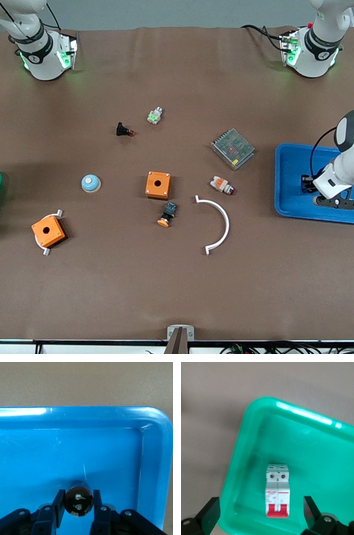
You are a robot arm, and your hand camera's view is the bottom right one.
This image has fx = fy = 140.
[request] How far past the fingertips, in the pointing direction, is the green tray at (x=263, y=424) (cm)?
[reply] Looks like 10 cm.
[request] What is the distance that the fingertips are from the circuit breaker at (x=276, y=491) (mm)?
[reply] roughly 49 mm
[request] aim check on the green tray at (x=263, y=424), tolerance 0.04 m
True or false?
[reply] False
